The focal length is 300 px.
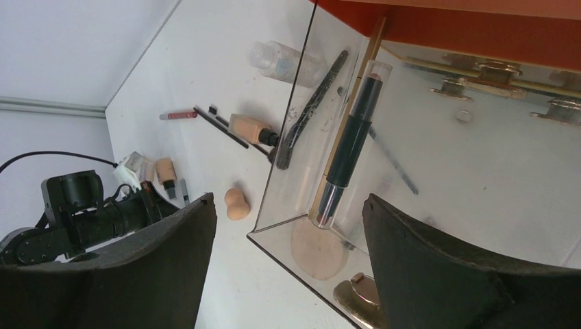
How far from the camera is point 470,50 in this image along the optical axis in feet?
0.53

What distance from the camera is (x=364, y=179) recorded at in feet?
1.21

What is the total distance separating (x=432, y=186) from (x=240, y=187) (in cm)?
31.6

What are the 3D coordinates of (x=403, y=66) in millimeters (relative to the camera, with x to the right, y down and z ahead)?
(125, -112, 333)

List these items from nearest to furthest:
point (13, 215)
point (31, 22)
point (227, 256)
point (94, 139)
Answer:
point (227, 256) < point (31, 22) < point (13, 215) < point (94, 139)

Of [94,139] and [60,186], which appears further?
[94,139]

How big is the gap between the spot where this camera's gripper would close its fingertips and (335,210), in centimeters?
7.7

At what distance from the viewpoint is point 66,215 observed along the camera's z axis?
0.42m

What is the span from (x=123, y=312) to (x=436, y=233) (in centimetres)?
9.0

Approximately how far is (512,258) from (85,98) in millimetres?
1055

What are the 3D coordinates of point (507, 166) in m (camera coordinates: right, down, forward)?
(0.202, 0.002, 0.276)

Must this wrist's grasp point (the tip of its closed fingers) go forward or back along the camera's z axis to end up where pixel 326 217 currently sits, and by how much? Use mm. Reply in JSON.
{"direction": "forward", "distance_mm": 67}

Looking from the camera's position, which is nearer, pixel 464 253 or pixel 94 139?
pixel 464 253

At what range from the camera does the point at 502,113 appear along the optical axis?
10.89 inches

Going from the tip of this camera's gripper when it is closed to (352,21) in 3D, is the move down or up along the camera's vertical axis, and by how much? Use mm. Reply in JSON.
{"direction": "up", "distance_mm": 105}

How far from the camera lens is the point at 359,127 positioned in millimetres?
194

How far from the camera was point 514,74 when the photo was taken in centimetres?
17.9

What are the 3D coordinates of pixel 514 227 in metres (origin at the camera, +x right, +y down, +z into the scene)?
(0.208, 0.059, 0.274)

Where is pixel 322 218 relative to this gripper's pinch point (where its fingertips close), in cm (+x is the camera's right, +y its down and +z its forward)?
(2.3, 2.2, 6.7)

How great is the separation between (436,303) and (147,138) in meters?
0.77

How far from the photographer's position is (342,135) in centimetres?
20.2

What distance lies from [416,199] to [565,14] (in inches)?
10.19

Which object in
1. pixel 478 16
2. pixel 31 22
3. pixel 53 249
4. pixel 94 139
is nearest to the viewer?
pixel 478 16

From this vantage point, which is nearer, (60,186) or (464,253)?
(464,253)

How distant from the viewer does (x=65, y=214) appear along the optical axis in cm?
42.0

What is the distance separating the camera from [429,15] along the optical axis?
6.84 inches

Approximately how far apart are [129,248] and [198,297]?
0.162 ft
